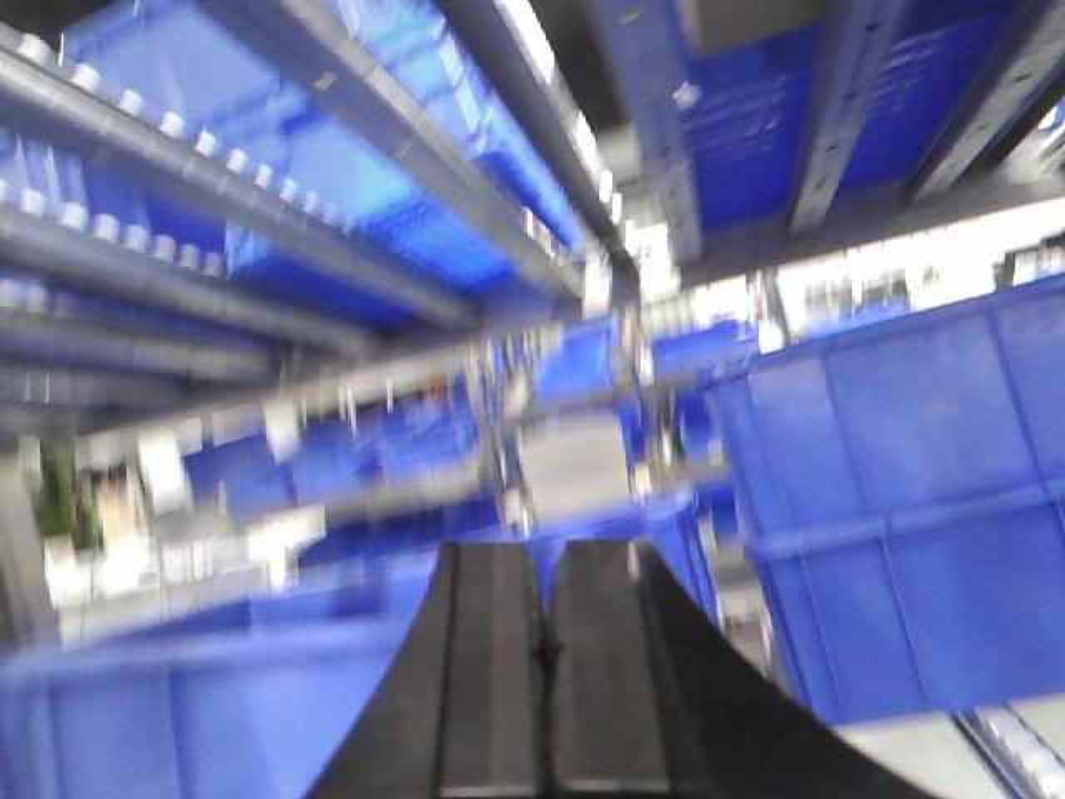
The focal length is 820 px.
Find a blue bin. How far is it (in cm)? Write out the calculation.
Position in the image: (896, 448)
Edges: (883, 323), (981, 705)
Span in pixels = sqrt((981 - 883)^2 + (705 - 323)^2) = 394 px
Physical span: about 31.1 cm
Depth = focal length * physical span / span in pixels = 820 * 31.1 / 394 = 64.7 cm
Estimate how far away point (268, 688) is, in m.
0.502
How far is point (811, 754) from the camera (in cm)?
6.8
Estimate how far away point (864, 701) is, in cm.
67.7
